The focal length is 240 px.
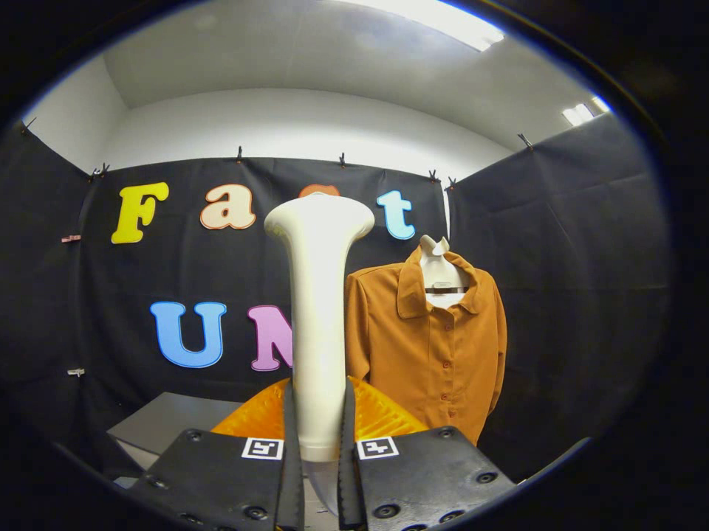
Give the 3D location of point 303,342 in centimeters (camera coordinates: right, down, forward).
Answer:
(-2.6, 4.7, 11.9)

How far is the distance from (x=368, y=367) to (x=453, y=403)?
0.846 ft

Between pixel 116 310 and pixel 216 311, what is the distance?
0.455 m

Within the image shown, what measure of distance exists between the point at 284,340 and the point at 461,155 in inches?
79.34

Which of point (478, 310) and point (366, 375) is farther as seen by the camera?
point (478, 310)

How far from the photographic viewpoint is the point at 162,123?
2.672ft

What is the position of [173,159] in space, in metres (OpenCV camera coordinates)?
(-0.844, -0.613, 0.814)

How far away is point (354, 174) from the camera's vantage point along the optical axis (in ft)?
3.826

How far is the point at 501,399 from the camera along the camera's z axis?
751mm

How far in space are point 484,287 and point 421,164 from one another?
120.2 centimetres

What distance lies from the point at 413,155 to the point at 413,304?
1.371 meters

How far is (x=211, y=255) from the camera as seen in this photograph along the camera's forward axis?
818mm

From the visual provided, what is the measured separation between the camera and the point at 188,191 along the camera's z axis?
2.631 ft

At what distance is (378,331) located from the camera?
45.0 centimetres

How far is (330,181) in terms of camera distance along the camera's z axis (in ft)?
3.606

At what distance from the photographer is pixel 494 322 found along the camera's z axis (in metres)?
0.530

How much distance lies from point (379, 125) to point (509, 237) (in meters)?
1.178

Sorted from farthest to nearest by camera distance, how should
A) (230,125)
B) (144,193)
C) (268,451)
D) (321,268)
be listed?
(230,125), (144,193), (321,268), (268,451)

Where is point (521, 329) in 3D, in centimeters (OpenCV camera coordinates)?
(71.5, 28.8, 80.1)

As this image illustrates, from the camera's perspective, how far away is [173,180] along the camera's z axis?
30.36 inches

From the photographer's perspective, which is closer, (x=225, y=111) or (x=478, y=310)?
(x=478, y=310)

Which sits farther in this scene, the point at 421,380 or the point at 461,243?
the point at 461,243

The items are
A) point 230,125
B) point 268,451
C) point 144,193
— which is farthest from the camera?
point 230,125
